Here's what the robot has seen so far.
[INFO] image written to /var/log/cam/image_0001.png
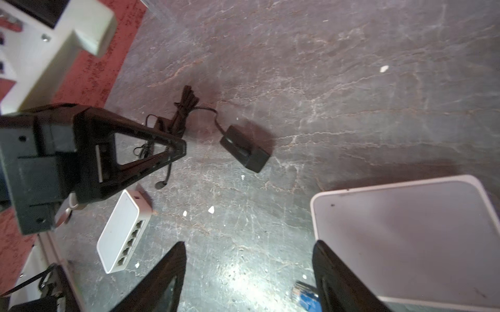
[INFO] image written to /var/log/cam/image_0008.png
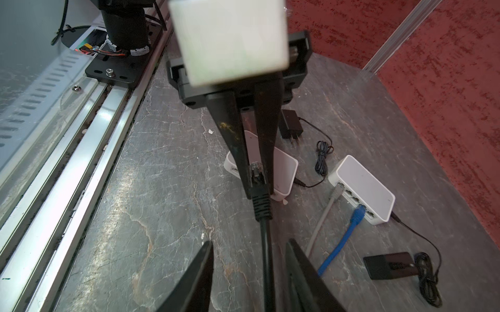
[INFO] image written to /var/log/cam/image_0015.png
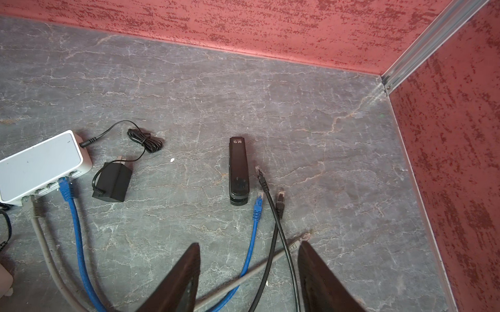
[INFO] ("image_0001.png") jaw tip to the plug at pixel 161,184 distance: 22.4 centimetres
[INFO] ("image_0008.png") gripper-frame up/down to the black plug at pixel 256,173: up 1.4 centimetres
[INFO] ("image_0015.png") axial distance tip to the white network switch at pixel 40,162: 16.9 centimetres
